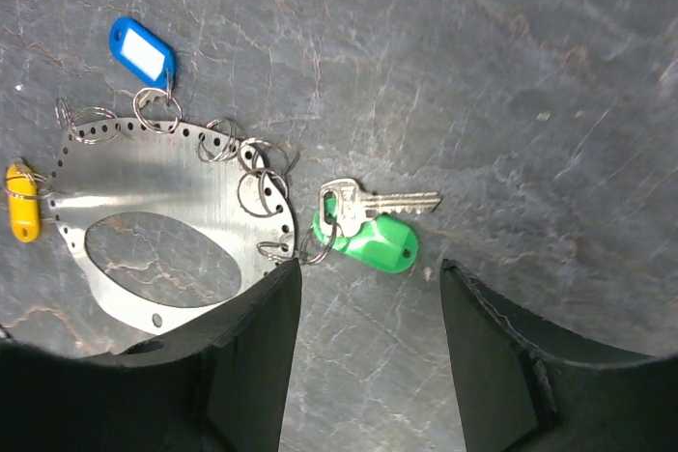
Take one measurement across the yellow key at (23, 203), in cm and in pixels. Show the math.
Actual size ≈ 5.2 cm
Edges: (21, 159), (25, 242)
Size in the image = √((25 - 21)² + (242 - 159)²) = 83 px
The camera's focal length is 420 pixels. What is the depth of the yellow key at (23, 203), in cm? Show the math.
Depth = focal length · actual size / size in the image = 420 · 5.2 / 83 = 26.3 cm
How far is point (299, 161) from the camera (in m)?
0.19
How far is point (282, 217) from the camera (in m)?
0.19
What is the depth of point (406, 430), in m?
0.19
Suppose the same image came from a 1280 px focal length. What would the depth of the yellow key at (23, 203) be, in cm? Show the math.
Depth = focal length · actual size / size in the image = 1280 · 5.2 / 83 = 80.2 cm
